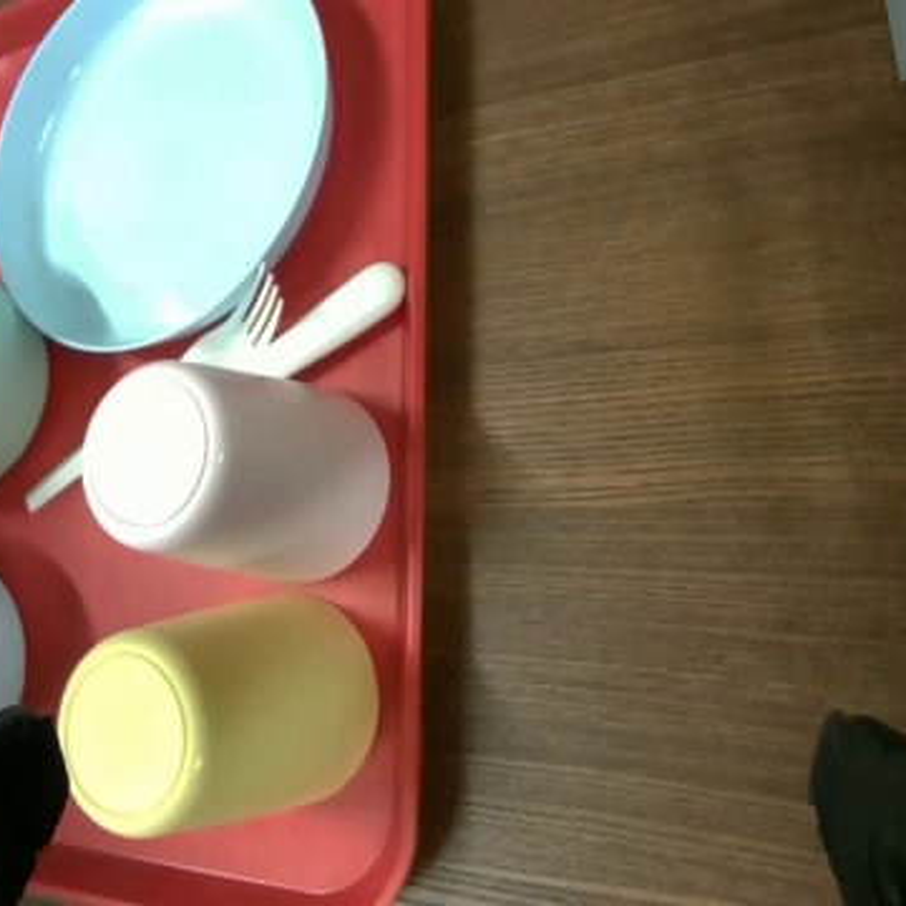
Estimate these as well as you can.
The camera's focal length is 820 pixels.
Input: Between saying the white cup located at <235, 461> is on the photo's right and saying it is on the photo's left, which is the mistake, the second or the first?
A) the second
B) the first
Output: B
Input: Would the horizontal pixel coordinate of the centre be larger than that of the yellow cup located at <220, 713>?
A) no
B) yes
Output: B
